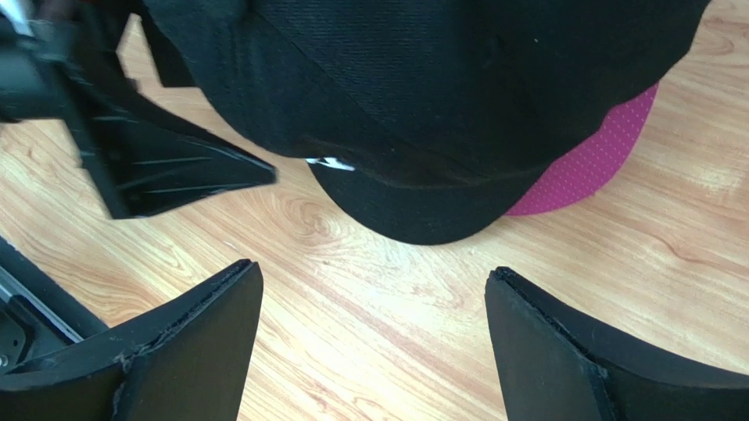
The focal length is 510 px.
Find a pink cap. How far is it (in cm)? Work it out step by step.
Position in the image: (582, 171)
Opposite edges: (536, 213), (651, 107)
Size in the image = √((651 - 536)² + (213 - 107)²) = 156 px
True size ≈ 8.6 cm
Distance = focal length × true size / size in the image = 510 × 8.6 / 156 = 28.1 cm
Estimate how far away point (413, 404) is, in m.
0.322
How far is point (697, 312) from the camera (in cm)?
26.7
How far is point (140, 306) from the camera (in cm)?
41.8
